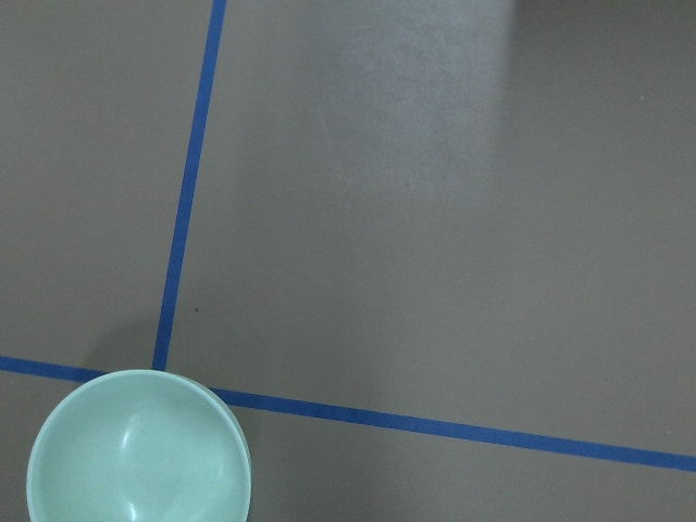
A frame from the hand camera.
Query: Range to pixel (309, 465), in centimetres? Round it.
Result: About 35 cm
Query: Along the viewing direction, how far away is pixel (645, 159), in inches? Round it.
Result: About 14 in
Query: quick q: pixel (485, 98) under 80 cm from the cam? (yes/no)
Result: Yes
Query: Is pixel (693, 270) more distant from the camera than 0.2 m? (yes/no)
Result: Yes
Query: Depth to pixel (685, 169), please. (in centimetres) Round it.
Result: About 35 cm
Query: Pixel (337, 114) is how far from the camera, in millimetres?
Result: About 364 mm
